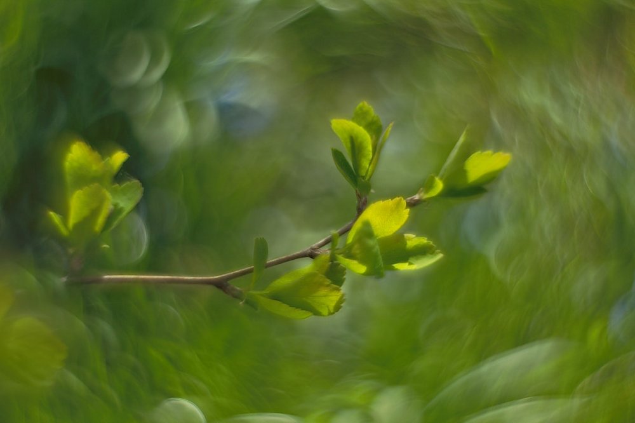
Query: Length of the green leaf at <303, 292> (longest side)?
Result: roughly 1.9 centimetres
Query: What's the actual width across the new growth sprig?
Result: roughly 4.5 centimetres
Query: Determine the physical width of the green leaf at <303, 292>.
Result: roughly 1.0 centimetres
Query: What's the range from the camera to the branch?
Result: roughly 22.1 centimetres
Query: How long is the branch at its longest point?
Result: roughly 8.2 centimetres
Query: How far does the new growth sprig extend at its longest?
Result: roughly 9.6 centimetres
